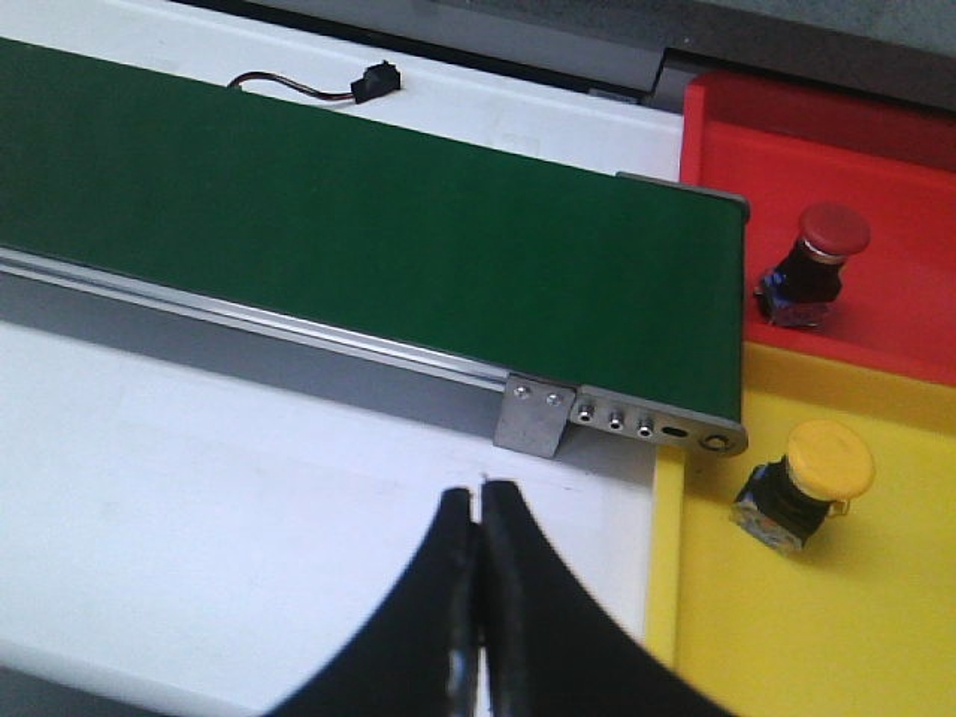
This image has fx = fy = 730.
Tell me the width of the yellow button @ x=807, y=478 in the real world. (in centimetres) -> From the image, the width of the yellow button @ x=807, y=478 is estimated at 3.7 cm.
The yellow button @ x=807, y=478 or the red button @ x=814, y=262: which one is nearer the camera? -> When the yellow button @ x=807, y=478 and the red button @ x=814, y=262 are compared by distance to the camera, the closer is the yellow button.
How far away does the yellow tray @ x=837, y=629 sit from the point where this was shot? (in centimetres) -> In this image, the depth of the yellow tray @ x=837, y=629 is roughly 35.4 cm.
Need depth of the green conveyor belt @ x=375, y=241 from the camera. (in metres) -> In this image, the depth of the green conveyor belt @ x=375, y=241 is roughly 0.382 m.
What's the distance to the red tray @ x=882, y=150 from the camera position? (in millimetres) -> The z-distance from the camera to the red tray @ x=882, y=150 is 559 mm.
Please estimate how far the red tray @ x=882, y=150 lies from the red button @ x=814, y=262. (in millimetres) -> In the real scene, the red tray @ x=882, y=150 and the red button @ x=814, y=262 are separated by 215 mm, point to point.
